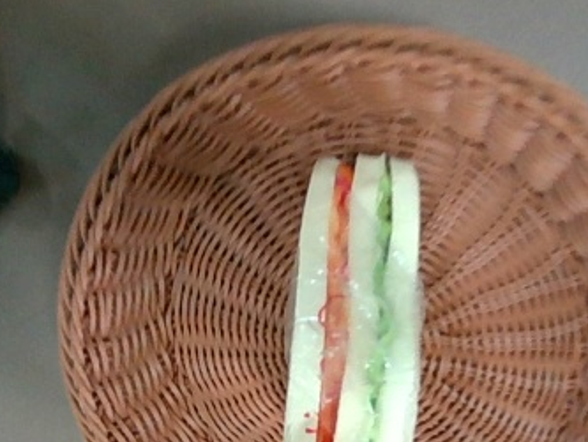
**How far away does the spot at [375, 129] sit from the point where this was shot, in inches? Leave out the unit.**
12.9

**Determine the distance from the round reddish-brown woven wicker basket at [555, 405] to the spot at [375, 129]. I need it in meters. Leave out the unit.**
0.162

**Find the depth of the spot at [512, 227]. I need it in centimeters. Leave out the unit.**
31.7

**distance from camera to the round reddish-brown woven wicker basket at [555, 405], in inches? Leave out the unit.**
12.8

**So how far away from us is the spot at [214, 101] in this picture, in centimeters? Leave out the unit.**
30.3

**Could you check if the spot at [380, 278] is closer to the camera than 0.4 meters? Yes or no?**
Yes.

